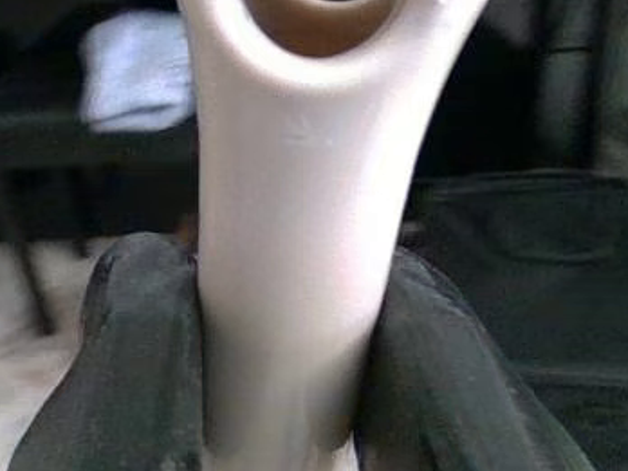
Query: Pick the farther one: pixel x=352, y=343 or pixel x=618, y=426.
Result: Pixel x=618, y=426.
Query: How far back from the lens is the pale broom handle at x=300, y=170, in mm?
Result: About 66 mm.
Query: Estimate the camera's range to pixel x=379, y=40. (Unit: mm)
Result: About 63 mm.
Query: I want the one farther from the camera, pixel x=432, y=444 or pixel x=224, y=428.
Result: Pixel x=224, y=428.
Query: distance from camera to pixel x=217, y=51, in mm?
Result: About 62 mm.
